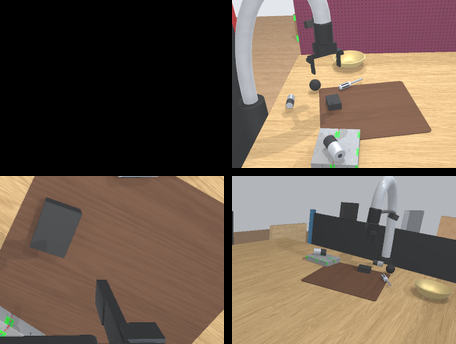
Prompt: Camera distance of the block at (55, 228)? Tell me briefly.
Response: Close to 22.7 cm.

Prompt: Would the spot at pixel (166, 296) be farther from the viewpoint than the spot at pixel (81, 240)?
Response: Yes

Prompt: In terms of depth, which comes first from the camera: the spot at pixel (110, 305) or the spot at pixel (136, 176)? Tell me briefly.
Response: The spot at pixel (110, 305) is closer.

Prompt: Tell me the distance from the camera to the spot at pixel (119, 196). Tell me briefly.
Response: The camera is 25.1 cm from the spot at pixel (119, 196).

Prompt: Please tell me the depth of the spot at pixel (132, 249) as seen from the camera. Tell me briefly.
Response: Depth: 28.9 cm.

Prompt: Tell me if the spot at pixel (118, 235) is nearer to the camera than 50 cm.
Response: Yes

